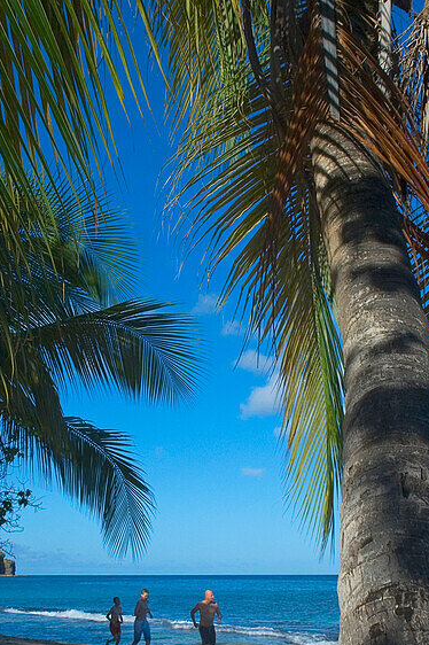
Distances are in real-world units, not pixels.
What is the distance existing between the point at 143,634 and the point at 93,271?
6191mm

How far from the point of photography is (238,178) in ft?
13.6

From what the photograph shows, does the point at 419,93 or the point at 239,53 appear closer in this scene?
the point at 419,93

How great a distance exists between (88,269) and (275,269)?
22.1 feet

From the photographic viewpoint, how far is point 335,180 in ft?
10.4

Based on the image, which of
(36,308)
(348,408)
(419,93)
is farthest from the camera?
(36,308)

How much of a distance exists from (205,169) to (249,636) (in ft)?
78.6

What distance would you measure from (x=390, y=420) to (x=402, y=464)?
17cm

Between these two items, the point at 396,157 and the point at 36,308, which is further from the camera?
the point at 36,308

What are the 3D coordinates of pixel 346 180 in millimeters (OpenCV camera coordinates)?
(512, -537, 3101)

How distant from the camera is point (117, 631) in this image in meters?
13.7

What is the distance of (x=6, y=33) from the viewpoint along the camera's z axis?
6.10 ft

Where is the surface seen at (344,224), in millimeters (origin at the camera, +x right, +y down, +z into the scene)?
(482, -355, 2950)

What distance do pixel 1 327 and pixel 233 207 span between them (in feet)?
6.85

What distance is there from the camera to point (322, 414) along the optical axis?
15.6 feet

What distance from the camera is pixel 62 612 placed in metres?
40.2

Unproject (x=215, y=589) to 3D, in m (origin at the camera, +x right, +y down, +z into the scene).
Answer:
(0.07, 25.76, 72.80)

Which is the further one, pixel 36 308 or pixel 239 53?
pixel 36 308

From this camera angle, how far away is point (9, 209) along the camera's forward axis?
6.73ft

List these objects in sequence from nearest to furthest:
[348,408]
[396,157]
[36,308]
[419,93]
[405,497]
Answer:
[405,497]
[348,408]
[396,157]
[419,93]
[36,308]

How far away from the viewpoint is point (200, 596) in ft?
182

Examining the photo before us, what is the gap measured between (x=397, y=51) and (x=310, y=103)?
62 centimetres

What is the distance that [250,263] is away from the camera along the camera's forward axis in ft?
14.3
